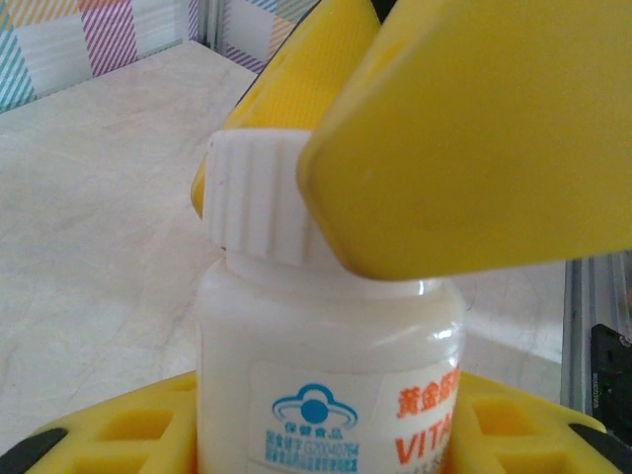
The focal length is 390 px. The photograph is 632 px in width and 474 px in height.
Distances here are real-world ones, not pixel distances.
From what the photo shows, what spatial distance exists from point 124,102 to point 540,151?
0.592m

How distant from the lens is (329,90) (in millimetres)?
84

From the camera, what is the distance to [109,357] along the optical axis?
1.033 feet

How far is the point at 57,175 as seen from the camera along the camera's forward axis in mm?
420

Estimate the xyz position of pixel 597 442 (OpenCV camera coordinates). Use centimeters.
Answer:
(4.3, 3.1, 5.8)

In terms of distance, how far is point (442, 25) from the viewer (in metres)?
0.036

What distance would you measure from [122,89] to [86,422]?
58.5cm

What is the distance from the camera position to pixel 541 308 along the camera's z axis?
0.478m

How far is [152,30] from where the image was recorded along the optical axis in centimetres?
61.4

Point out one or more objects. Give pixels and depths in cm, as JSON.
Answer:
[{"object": "cap", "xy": [259, 202], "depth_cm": 5.2}, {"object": "small white bottle", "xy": [327, 346], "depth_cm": 5.0}]

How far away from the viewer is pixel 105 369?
0.308 meters

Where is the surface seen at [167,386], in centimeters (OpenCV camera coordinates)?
(-2.8, 2.9, 7.7)

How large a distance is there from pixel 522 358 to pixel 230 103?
517mm

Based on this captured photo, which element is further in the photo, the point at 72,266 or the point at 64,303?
the point at 72,266

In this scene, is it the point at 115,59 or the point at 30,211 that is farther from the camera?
the point at 115,59

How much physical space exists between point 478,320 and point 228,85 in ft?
1.647

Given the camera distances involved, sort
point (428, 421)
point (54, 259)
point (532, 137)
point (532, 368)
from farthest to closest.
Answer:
point (532, 368) → point (54, 259) → point (428, 421) → point (532, 137)

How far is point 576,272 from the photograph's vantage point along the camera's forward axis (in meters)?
0.544
